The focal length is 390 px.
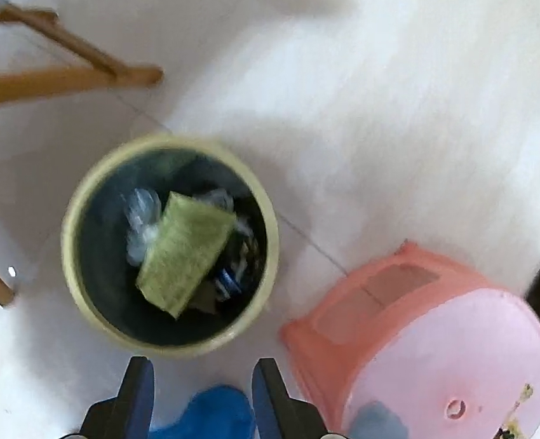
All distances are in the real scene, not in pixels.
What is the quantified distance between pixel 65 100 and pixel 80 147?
12.3 cm

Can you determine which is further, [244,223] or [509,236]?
[509,236]

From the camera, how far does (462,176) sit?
695 millimetres

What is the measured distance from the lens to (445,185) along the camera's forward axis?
692mm

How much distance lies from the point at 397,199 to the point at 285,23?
1.340 ft

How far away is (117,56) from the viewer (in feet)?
2.337

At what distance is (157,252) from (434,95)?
61.2 cm

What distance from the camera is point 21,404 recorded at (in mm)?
651

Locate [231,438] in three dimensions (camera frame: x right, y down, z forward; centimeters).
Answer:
(-4.5, 30.6, 47.9)

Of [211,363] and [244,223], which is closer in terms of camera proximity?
[244,223]

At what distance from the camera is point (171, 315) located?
517 mm

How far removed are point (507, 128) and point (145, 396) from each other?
0.866 m

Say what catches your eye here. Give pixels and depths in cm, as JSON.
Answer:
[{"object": "green wrapper", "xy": [185, 253], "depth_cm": 51.2}]

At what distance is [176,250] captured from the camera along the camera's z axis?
51.2 centimetres

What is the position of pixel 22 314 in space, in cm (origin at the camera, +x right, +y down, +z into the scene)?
(-51.7, 19.0, 67.3)

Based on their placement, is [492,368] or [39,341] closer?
[492,368]

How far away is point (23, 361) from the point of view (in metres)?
0.662

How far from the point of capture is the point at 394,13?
0.728 metres
